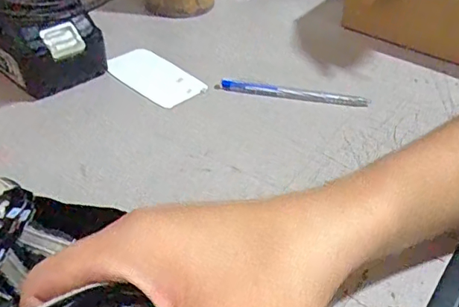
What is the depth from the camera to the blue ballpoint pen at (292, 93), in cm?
44.0
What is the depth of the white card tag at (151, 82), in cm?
45.0
